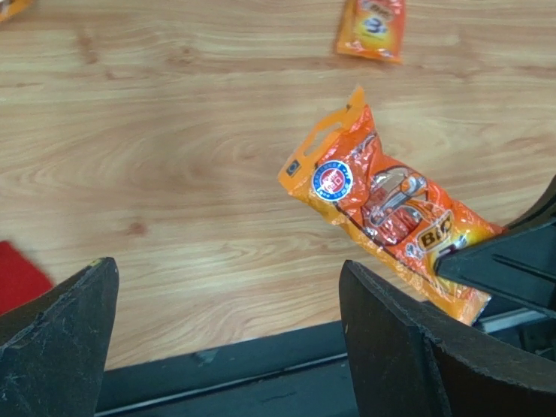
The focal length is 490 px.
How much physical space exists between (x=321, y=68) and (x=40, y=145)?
0.963 ft

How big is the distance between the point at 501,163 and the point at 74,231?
1.615 ft

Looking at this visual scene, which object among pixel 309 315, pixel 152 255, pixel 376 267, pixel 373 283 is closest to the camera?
pixel 373 283

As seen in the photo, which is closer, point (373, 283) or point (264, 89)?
point (373, 283)

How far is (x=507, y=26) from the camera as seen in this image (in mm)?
646

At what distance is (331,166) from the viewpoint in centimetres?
29.8

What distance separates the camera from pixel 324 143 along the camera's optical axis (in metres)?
0.30

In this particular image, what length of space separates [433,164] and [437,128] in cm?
4.3

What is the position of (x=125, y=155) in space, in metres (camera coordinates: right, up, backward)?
(-0.137, 0.048, -0.427)

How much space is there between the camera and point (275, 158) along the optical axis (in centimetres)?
48.8

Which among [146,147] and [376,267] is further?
[376,267]

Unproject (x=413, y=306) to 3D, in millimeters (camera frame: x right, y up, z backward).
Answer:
(29, -21, -109)

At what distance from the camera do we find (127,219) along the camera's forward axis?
1.380 feet

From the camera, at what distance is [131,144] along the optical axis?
1.412 ft

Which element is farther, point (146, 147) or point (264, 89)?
point (264, 89)

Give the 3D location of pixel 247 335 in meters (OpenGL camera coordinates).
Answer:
(-0.029, -0.118, -0.453)

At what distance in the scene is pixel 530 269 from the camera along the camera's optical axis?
1.082 ft

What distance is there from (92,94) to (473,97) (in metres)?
0.44

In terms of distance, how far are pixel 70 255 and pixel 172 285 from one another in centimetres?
9.2

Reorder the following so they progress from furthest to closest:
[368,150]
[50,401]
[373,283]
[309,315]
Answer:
[309,315] → [368,150] → [373,283] → [50,401]

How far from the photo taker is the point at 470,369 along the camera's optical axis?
0.07 metres

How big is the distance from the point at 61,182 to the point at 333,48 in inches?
12.38

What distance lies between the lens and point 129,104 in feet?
1.43
